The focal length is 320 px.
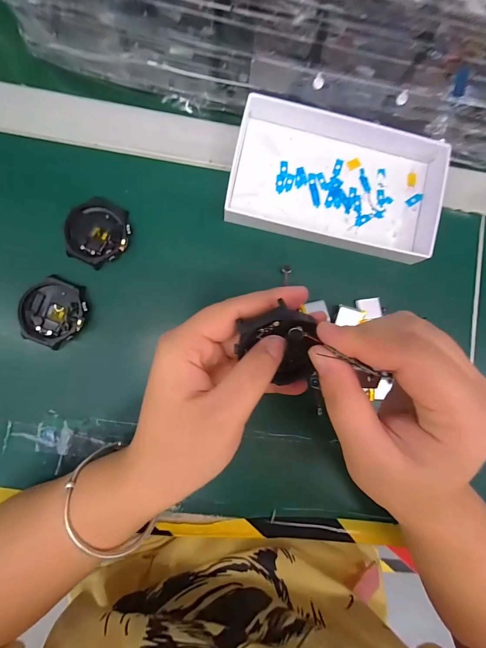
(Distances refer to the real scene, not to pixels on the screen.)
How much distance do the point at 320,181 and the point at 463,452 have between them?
0.237 metres

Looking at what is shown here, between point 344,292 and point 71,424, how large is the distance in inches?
11.38

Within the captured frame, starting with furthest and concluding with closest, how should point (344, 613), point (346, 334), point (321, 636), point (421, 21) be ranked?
point (344, 613) > point (321, 636) > point (421, 21) > point (346, 334)

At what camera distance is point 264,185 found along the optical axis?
27.9 centimetres

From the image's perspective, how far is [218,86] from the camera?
26.1cm

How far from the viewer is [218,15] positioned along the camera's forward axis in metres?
0.211

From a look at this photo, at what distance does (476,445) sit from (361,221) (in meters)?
0.213

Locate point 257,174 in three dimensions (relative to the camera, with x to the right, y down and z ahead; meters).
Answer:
(0.013, -0.130, 0.279)

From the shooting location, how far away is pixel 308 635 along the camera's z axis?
224 mm

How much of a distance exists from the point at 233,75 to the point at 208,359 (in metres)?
0.231

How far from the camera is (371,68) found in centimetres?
24.2

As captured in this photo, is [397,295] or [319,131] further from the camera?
[397,295]

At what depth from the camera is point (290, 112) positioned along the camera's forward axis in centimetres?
27.6

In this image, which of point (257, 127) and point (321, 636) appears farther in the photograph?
point (257, 127)

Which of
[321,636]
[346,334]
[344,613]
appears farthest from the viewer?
[344,613]

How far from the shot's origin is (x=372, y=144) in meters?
0.284

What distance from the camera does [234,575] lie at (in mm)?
296

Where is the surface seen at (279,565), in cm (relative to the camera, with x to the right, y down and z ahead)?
(3.6, 23.9, 31.6)

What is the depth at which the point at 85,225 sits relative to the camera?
10.39 inches

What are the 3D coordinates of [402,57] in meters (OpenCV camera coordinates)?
(0.110, -0.183, 0.219)

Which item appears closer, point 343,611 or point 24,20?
point 24,20

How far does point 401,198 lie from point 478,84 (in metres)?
0.088

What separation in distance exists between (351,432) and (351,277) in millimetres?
231
